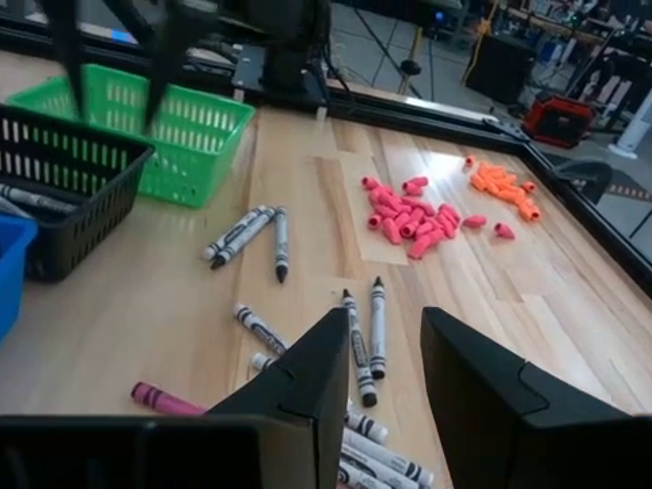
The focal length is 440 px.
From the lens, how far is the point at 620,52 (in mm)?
3217

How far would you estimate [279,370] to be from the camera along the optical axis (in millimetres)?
71

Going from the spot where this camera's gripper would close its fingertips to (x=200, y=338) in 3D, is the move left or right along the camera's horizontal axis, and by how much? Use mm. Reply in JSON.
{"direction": "left", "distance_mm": 88}

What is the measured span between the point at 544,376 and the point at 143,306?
24.4 centimetres

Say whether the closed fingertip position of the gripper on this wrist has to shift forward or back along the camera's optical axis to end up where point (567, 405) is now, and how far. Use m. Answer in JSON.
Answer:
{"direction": "back", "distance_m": 0.050}

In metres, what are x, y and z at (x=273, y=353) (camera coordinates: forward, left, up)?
(0.259, 0.030, -0.064)

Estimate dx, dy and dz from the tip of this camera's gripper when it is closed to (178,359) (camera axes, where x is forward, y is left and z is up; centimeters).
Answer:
(13.3, 9.5, -4.3)

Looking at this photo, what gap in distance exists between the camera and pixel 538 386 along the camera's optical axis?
0.212ft

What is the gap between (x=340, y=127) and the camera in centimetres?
57.5

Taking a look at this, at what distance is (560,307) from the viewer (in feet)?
1.19

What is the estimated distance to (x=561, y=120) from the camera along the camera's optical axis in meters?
3.28

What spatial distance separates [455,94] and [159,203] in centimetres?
351.3

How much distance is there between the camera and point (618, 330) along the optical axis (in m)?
0.35

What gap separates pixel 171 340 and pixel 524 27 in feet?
13.28

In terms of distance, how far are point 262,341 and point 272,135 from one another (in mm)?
302

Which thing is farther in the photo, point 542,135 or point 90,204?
point 542,135

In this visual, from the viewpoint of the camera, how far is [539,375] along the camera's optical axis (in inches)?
2.69

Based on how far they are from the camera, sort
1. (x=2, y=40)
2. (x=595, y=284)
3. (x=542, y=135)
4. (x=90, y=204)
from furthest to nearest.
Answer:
1. (x=542, y=135)
2. (x=2, y=40)
3. (x=595, y=284)
4. (x=90, y=204)

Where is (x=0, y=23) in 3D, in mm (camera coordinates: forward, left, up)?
(532, 380, 258)

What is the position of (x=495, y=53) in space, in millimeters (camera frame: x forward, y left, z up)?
(3395, -1331, 1503)

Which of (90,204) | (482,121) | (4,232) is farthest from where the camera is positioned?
(482,121)

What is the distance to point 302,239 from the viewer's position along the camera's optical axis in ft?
1.17

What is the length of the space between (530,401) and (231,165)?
0.39 metres

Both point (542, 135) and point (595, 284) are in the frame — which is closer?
point (595, 284)

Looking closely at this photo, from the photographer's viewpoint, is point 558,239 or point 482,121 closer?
point 558,239

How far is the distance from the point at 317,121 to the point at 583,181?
0.36 meters

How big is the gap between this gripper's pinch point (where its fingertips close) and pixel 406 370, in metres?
0.17
